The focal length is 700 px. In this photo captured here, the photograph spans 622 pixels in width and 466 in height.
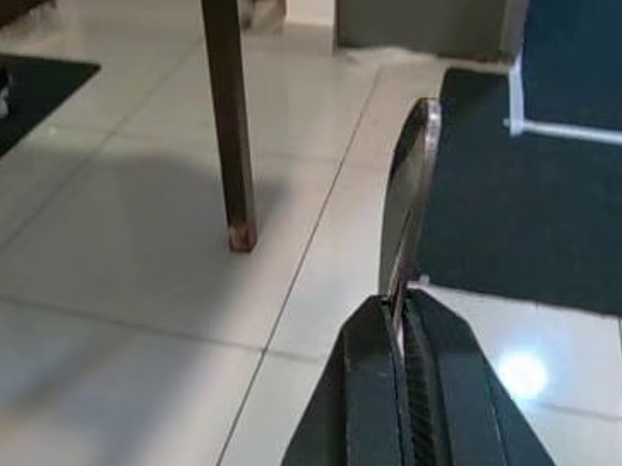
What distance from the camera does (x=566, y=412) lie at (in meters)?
0.962

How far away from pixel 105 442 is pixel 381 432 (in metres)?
0.939

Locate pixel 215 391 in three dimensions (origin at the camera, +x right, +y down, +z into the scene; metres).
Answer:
(-0.137, 0.228, 0.997)

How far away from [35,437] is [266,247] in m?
0.489

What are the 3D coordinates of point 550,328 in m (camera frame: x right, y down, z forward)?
(0.378, 0.149, 1.082)

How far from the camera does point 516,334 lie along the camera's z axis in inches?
42.14

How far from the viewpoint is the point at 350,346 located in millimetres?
90

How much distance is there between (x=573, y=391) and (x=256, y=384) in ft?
1.501

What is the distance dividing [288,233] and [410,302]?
1.163 metres

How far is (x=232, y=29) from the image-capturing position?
995 mm

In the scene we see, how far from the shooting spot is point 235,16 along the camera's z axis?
0.991 meters

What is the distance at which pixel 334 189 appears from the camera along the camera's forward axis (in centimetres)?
136.9

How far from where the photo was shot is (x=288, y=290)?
1.154 m

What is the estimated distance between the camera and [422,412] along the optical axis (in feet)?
0.258
